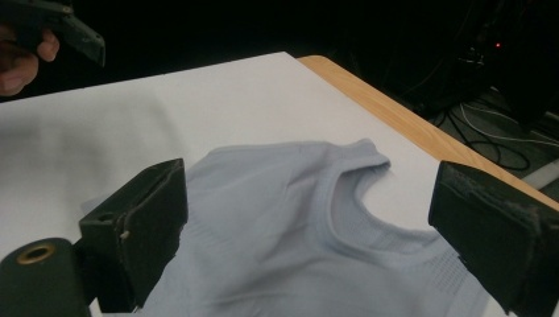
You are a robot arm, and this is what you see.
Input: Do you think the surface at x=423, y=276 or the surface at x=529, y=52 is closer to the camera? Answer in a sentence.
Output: Of the surface at x=423, y=276 and the surface at x=529, y=52, nearest the camera position is the surface at x=423, y=276.
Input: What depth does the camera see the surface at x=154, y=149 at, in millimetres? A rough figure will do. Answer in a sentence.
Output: Measured from the camera, the surface at x=154, y=149 is 357 mm away.
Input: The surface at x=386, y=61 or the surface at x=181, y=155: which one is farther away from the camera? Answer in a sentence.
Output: In this photo, of the surface at x=386, y=61 and the surface at x=181, y=155, the more distant one is the surface at x=386, y=61.
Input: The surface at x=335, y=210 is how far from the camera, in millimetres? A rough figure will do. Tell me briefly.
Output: The scene depth at the surface at x=335, y=210 is 278 mm.
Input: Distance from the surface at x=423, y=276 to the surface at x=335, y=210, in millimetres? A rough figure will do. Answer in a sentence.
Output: The distance of the surface at x=335, y=210 from the surface at x=423, y=276 is about 91 mm.
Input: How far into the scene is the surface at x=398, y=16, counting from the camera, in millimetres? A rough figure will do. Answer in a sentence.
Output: Looking through the camera, the surface at x=398, y=16 is about 1365 mm away.
